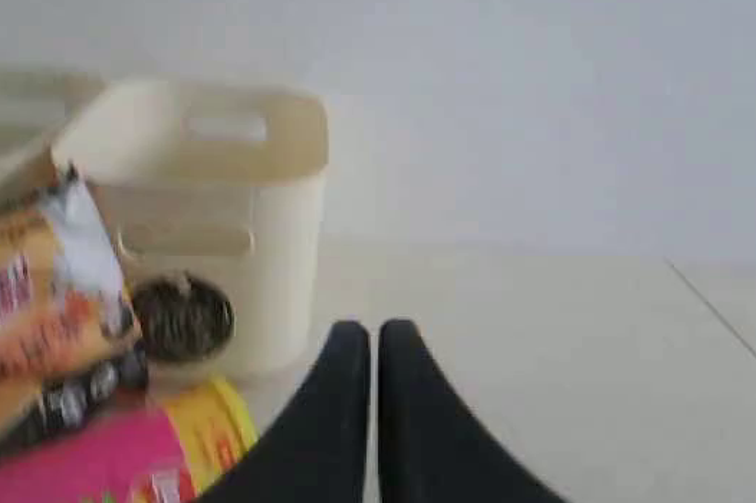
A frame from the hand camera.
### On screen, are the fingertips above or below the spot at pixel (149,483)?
Above.

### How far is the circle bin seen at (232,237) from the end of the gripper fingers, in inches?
Roughly 13 in.

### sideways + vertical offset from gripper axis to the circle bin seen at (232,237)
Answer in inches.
4 in left and 5 in down.

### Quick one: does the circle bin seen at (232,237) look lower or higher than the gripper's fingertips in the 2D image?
Higher.

